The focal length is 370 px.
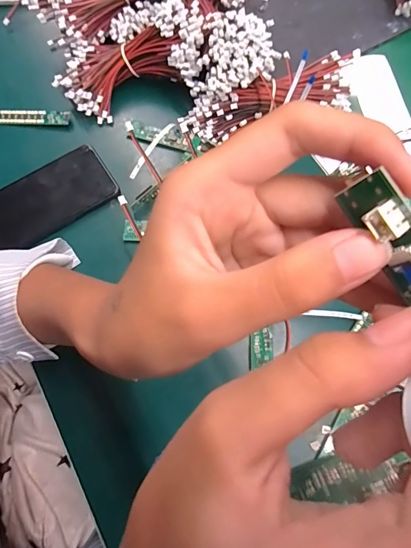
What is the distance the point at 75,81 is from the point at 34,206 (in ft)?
0.474

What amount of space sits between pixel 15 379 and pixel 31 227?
21.0 cm

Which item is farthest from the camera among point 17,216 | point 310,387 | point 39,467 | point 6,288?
point 39,467

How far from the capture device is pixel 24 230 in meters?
0.372

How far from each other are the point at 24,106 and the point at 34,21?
138mm

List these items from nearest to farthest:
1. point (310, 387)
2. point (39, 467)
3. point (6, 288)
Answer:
point (310, 387)
point (6, 288)
point (39, 467)

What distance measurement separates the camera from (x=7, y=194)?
0.377 meters

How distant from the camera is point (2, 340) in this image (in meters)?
0.268

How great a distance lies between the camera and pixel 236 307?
101 mm

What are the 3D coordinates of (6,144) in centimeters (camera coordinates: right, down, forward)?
(-22.0, -14.5, 39.5)

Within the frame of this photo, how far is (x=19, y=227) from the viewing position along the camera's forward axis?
37.3 centimetres

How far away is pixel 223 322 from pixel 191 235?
0.030m

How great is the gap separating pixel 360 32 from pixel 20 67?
431 millimetres

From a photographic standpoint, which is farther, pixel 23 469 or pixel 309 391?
pixel 23 469

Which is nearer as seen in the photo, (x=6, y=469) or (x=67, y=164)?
(x=67, y=164)

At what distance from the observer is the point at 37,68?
0.409 metres

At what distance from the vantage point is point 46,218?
376 millimetres

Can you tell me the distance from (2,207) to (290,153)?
359mm

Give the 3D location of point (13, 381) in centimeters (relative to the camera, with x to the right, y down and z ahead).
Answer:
(-23.2, 12.5, 47.9)

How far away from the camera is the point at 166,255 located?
4.66 inches

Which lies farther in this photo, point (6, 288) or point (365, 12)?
point (365, 12)

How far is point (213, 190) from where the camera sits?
109mm

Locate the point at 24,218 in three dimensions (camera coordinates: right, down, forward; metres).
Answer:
(-0.184, -0.059, 0.374)
